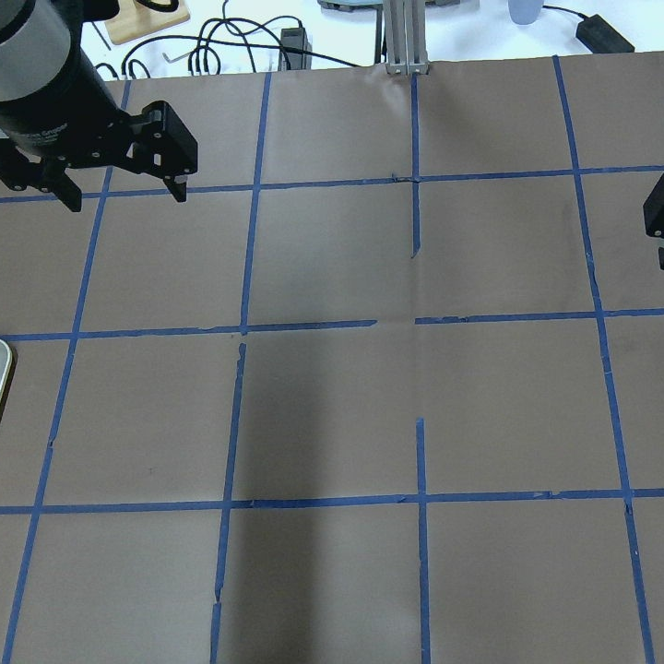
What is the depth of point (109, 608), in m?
0.751
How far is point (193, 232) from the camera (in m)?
0.965
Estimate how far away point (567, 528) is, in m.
0.765
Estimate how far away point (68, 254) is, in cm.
95.9
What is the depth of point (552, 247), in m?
0.919
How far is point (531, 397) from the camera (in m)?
0.831
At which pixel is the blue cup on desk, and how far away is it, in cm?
(522, 12), 118.9 cm
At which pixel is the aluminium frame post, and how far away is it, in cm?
(405, 29), 98.5 cm
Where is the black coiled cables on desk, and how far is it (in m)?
(284, 33), 1.216 m
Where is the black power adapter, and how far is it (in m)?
(594, 33), 1.162 m
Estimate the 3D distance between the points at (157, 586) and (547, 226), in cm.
69.8
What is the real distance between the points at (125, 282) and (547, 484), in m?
0.654
